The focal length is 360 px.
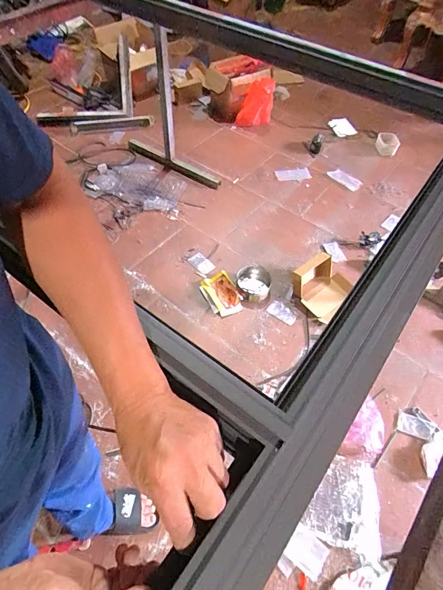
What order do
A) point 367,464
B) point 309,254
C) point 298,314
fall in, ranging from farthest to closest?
point 309,254
point 298,314
point 367,464

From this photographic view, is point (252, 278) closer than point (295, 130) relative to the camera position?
Yes

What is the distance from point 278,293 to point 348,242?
468 millimetres

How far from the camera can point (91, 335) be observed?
1.139 ft

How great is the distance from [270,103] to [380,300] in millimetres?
2033

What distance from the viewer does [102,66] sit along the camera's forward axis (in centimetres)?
222.5

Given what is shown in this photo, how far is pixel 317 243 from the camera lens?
5.712 feet

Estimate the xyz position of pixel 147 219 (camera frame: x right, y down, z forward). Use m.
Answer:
(-0.359, -0.366, 1.742)

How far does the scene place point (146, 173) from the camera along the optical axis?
74.86 inches

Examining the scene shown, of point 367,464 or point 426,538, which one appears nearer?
point 426,538

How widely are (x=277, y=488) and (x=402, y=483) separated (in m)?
1.048

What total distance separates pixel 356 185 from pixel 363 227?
0.831 feet

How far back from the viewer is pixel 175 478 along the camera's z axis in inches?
11.35

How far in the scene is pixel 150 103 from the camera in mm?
2159

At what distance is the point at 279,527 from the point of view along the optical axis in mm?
291

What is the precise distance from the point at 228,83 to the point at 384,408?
1.881m

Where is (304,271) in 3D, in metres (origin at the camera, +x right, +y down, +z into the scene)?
(0.338, -0.096, 1.458)

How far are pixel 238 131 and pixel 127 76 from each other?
71.4cm

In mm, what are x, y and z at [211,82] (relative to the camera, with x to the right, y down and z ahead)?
(-65, -1334, 2239)

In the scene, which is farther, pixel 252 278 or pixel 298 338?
pixel 252 278

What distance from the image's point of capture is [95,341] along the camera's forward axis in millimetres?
347

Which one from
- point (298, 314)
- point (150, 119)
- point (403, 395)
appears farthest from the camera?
point (150, 119)

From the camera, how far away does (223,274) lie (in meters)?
1.546
